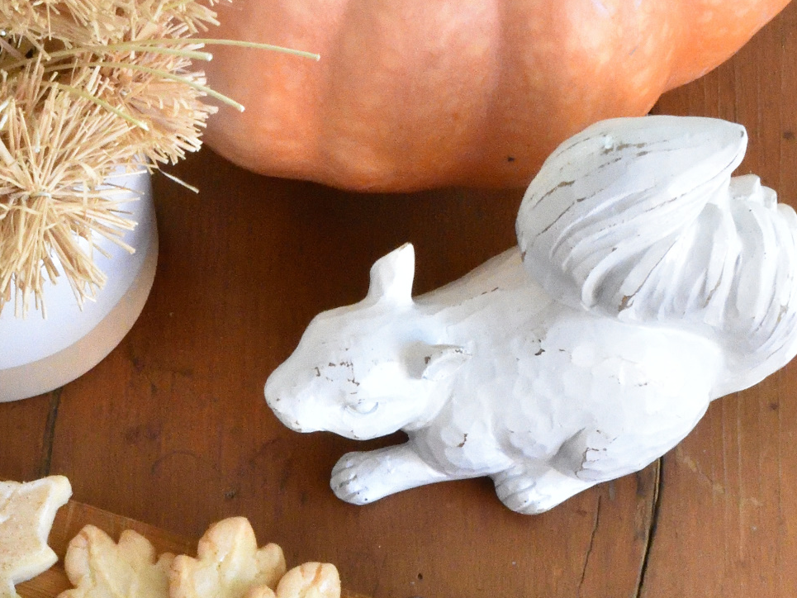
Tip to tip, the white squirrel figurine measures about 141 mm.
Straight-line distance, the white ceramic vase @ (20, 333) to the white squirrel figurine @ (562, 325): 153 mm.
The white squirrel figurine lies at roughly 580 mm from the camera.
